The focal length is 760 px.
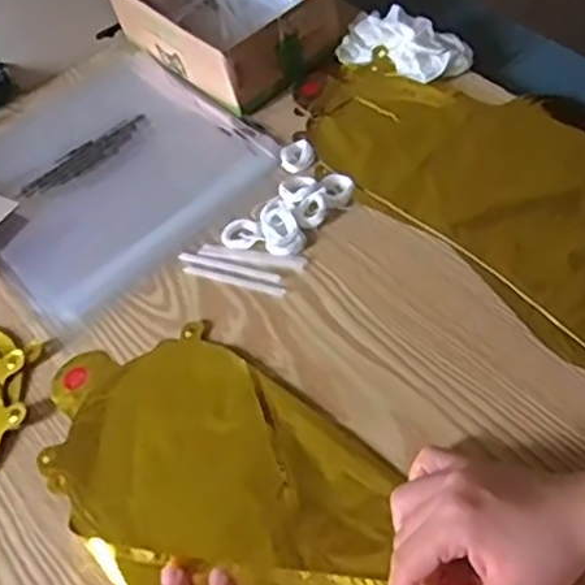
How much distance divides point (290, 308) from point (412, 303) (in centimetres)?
8.4

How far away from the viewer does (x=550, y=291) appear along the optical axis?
0.498 m

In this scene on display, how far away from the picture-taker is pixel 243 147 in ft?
2.066

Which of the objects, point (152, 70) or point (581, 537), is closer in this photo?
point (581, 537)

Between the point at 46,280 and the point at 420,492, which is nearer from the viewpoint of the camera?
the point at 420,492

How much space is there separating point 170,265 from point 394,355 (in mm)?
183

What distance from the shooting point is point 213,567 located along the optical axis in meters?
0.447

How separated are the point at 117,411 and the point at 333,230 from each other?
188 millimetres

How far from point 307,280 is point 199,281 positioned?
7.8 centimetres

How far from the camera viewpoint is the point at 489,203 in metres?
0.551

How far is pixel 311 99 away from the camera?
25.63 inches

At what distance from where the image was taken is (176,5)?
71.5cm

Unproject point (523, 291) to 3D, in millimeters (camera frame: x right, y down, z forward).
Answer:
(157, 0, 503)

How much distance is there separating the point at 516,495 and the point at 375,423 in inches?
4.51

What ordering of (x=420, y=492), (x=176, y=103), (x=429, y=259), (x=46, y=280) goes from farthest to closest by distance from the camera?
(x=176, y=103), (x=46, y=280), (x=429, y=259), (x=420, y=492)

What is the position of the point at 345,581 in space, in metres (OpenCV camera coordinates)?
(0.030, 0.150, 0.424)

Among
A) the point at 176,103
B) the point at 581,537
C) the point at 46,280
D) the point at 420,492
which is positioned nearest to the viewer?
the point at 581,537

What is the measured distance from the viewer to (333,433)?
0.477 metres

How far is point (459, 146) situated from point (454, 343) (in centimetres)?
17.5

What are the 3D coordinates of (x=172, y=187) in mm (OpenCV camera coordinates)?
(-94, -86, 624)

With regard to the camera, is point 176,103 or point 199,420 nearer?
point 199,420

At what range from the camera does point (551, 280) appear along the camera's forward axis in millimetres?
502

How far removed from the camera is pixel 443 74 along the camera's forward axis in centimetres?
62.7
